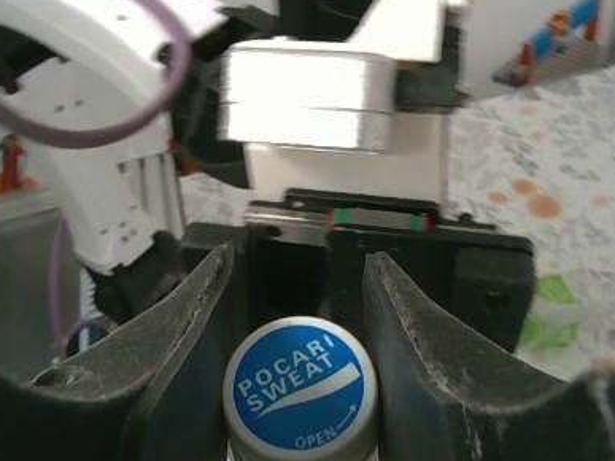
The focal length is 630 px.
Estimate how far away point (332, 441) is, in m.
0.108
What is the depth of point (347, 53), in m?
0.147
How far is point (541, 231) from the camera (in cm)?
73.1
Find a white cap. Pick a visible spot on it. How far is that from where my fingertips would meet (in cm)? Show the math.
Where the fingertips would meet: pixel (304, 262), depth ≈ 14.9 cm
White cap: pixel (299, 382), depth ≈ 11.4 cm
Ahead = object depth - fingertip depth = 11.4 - 14.9 = -3.5 cm
Right of the fingertips ≈ 0.0 cm
Down from the fingertips ≈ 1.8 cm
Distance = sqrt(ahead^2 + right^2 + down^2) = sqrt((-3.5)^2 + 0.0^2 + 1.8^2) = 3.9 cm
